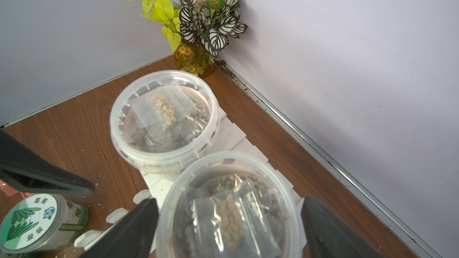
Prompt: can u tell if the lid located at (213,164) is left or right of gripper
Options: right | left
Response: left

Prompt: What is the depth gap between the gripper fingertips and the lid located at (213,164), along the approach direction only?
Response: 1.0 cm.

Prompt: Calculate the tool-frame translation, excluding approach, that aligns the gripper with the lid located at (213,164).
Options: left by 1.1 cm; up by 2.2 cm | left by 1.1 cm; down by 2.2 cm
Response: left by 1.1 cm; up by 2.2 cm

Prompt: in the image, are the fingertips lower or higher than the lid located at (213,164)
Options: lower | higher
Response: lower

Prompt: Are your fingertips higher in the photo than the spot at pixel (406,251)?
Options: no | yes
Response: yes

